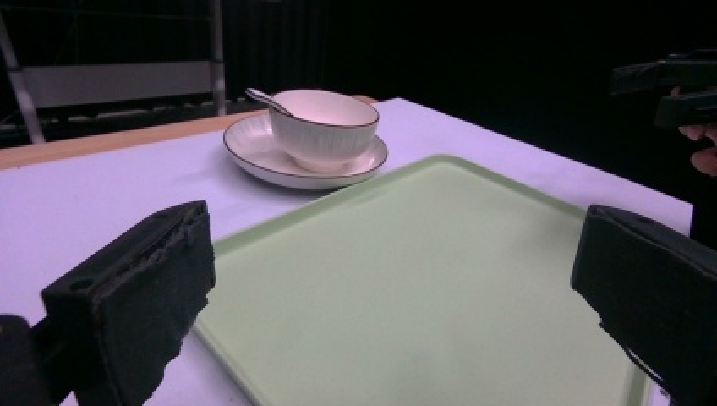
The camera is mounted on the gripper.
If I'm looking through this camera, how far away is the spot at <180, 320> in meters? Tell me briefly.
Around 0.07 meters.
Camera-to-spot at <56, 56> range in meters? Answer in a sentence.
It's about 1.64 meters away.
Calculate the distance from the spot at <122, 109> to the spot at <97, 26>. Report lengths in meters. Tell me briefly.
Looks like 0.47 meters.
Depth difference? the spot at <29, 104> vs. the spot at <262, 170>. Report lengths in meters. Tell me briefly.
By about 1.01 meters.
